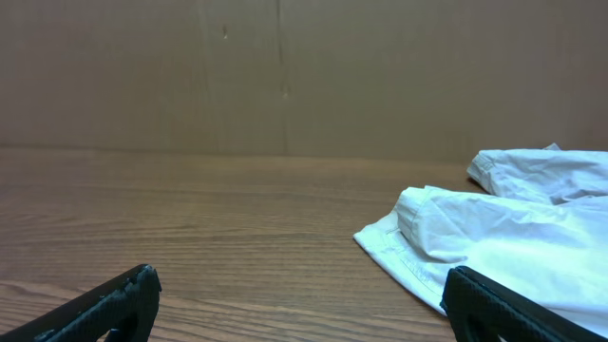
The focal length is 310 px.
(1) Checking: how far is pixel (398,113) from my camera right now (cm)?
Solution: 57.5 centimetres
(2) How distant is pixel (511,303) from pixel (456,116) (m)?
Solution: 0.565 metres
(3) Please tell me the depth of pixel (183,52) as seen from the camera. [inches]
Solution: 22.7 inches
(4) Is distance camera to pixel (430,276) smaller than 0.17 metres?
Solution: no
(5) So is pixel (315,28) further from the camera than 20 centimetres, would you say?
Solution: yes
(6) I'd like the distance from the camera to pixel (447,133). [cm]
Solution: 57.9 centimetres
